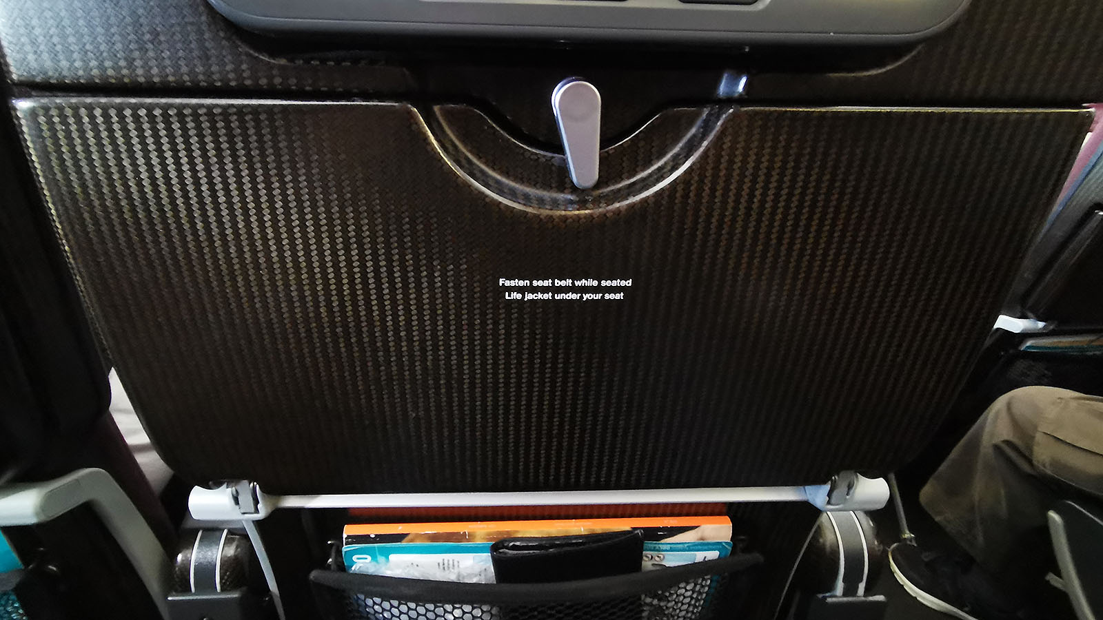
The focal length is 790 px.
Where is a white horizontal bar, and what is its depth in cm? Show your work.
Pixel: (551, 495)
Endpoints: (277, 500), (806, 495)
Size in the image = sqrt((806 - 277)**2 + (500 - 495)**2) = 529 px
Real size ~ 31.9 cm
Distance = focal length * real size / size in the image = 790 * 31.9 / 529 = 47.6 cm
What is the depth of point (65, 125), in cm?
33.5
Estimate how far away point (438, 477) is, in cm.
45.2
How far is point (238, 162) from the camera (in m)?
0.346
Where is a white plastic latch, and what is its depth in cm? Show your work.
Pixel: (579, 128)
Endpoints: (573, 77), (586, 189)
Size in the image = sqrt((586 - 573)**2 + (189 - 77)**2) = 113 px
Real size ~ 4.9 cm
Distance = focal length * real size / size in the image = 790 * 4.9 / 113 = 34.3 cm
